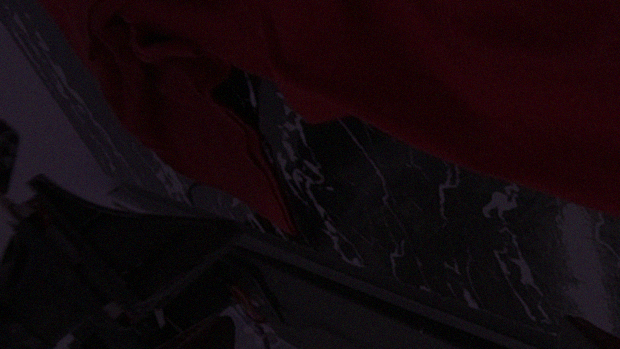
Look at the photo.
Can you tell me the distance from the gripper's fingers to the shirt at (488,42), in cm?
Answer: Approx. 10.3 cm
